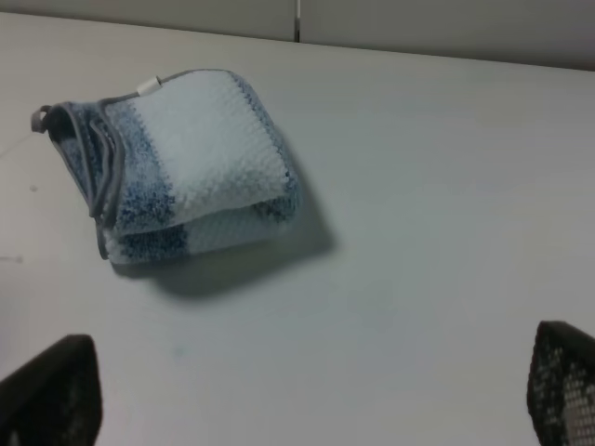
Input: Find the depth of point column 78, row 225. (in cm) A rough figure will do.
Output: 49
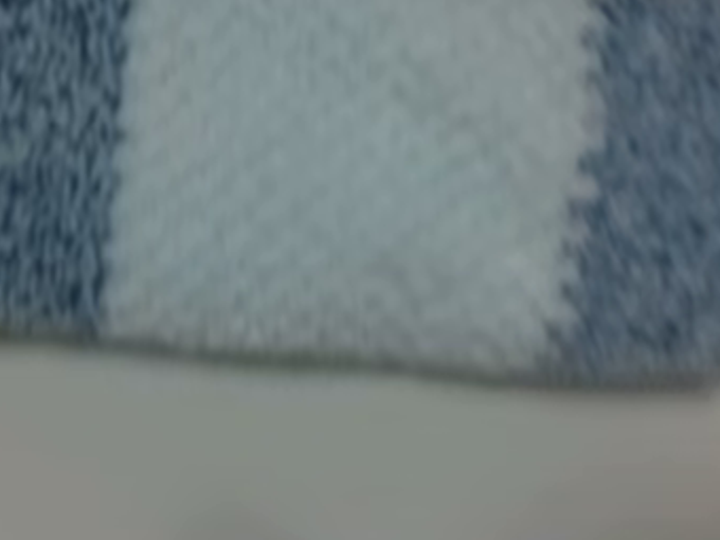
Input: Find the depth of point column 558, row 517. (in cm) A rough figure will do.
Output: 31
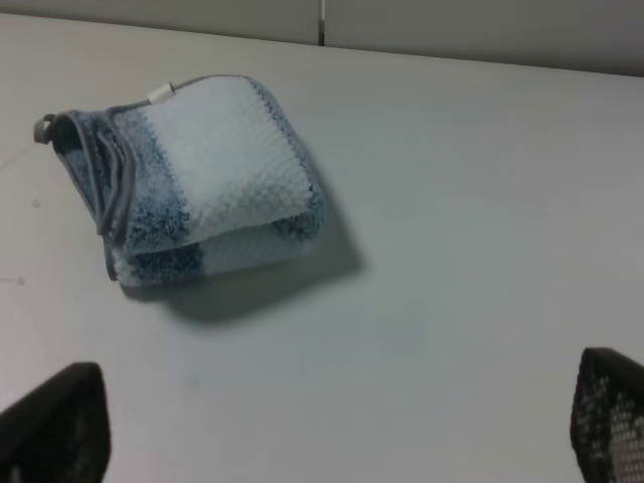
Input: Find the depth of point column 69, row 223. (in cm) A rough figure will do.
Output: 50
